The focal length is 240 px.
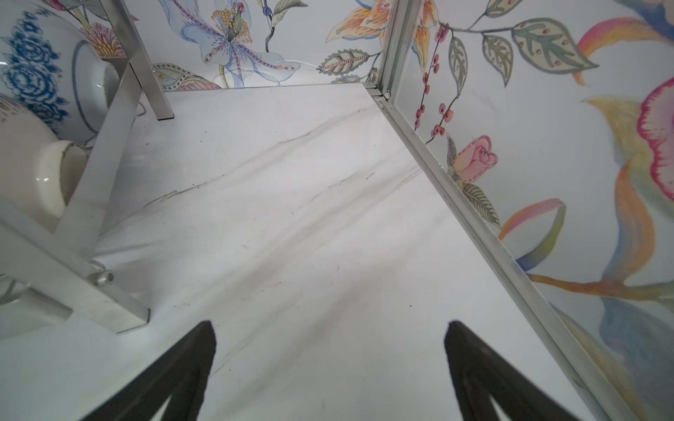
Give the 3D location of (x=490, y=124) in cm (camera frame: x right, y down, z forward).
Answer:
(20.0, -8.7, 28.9)

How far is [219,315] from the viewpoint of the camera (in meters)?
0.177

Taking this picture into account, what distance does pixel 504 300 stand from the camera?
19.9 cm

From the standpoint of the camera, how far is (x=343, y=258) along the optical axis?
0.214 metres

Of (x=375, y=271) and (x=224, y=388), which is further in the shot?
(x=375, y=271)

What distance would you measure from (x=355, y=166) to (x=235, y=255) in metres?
0.168

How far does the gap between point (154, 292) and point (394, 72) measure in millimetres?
483

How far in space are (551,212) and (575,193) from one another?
2.7 centimetres

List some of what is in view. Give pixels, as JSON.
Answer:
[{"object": "blue floral bowl", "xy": [32, 72]}]

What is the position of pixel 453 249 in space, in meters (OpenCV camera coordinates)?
(0.121, 0.046, 0.227)

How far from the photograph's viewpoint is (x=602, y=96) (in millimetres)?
190

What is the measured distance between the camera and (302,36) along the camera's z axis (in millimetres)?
418

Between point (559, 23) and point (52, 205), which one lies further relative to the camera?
point (559, 23)

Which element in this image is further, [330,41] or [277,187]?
[330,41]

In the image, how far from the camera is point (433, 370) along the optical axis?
165mm

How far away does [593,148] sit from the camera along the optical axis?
0.200 metres

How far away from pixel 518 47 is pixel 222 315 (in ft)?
1.214

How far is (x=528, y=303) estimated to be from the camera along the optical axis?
0.808 ft
